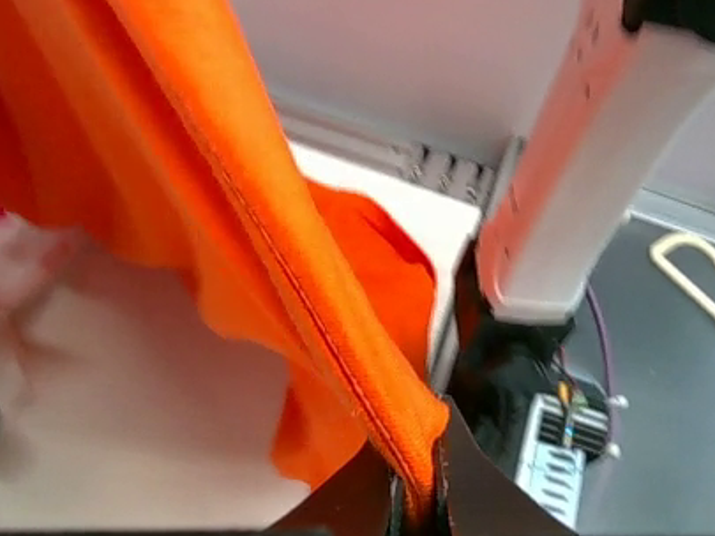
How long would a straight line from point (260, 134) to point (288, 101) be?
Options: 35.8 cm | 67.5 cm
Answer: 67.5 cm
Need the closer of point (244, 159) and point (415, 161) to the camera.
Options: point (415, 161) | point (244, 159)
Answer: point (244, 159)
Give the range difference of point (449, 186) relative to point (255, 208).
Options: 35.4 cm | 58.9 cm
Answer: 58.9 cm
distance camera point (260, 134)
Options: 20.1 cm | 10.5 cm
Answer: 10.5 cm
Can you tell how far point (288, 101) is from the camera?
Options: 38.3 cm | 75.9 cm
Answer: 75.9 cm
